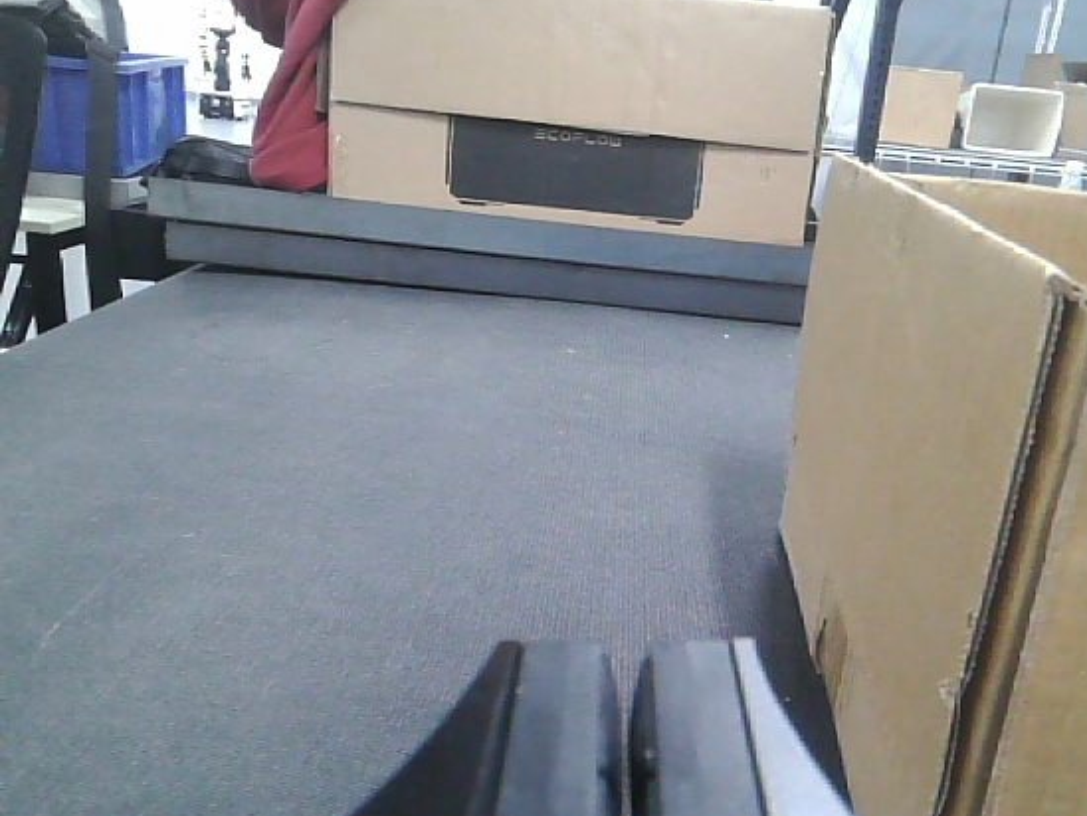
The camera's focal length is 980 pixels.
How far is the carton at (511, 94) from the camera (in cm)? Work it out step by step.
Physical size: about 45.6 cm
Opposite edges: (330, 75), (817, 126)
Size in pixels = sqrt((817 - 330)^2 + (126 - 75)^2) = 490 px
Distance from the camera = focal length * physical size / size in pixels = 980 * 45.6 / 490 = 91.2 cm
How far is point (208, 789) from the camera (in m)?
0.333
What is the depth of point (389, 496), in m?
0.548
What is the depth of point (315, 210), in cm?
92.3
